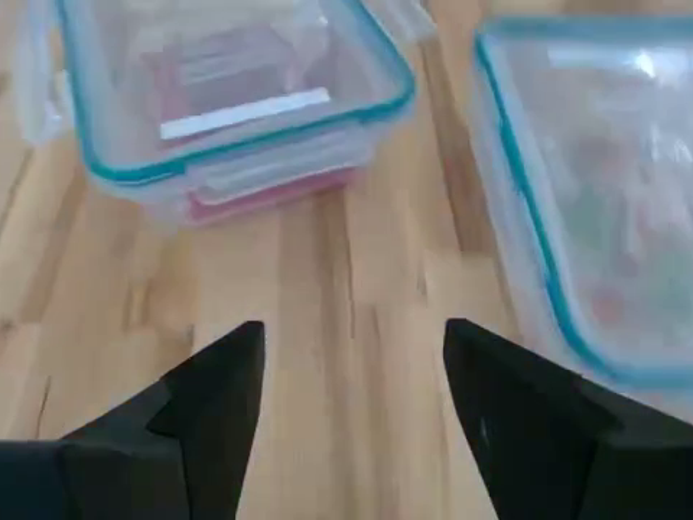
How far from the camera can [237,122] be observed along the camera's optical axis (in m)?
0.247

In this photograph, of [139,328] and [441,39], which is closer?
[139,328]

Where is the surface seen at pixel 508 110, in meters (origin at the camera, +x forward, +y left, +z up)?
(0.253, -0.085, 0.078)

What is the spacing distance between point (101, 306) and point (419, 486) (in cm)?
19.3

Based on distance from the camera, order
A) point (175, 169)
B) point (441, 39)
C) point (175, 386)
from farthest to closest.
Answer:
point (441, 39) > point (175, 169) > point (175, 386)

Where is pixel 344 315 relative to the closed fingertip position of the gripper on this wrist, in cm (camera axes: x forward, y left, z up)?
(15.7, 0.4, -1.2)

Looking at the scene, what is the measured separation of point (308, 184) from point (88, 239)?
0.142 meters

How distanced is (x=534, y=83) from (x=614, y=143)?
0.363 feet

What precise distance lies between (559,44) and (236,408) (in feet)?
0.985

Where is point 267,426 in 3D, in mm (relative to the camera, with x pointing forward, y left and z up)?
(231, 39, -83)

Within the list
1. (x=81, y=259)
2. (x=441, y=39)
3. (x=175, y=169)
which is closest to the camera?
(x=175, y=169)

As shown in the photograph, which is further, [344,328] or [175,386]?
[344,328]

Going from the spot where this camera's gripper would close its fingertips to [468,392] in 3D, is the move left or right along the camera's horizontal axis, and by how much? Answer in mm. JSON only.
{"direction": "right", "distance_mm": 22}

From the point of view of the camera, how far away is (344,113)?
24.6 cm

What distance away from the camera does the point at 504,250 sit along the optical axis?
29.9 cm

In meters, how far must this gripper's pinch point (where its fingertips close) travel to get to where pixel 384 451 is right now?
0.142

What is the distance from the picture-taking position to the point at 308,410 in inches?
9.32

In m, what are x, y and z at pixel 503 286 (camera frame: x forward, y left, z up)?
(0.285, -0.092, -0.016)

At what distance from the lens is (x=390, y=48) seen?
27.1 centimetres

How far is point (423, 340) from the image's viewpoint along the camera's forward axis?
0.263m

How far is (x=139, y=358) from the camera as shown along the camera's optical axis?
243mm

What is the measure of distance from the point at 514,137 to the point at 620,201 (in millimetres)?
130

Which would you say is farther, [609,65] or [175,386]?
[609,65]

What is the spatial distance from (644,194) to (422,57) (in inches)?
7.81

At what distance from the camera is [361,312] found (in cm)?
26.8

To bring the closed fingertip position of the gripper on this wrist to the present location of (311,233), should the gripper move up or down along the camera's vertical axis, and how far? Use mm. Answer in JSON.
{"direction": "up", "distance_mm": 36}

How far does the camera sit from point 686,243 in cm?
31.2
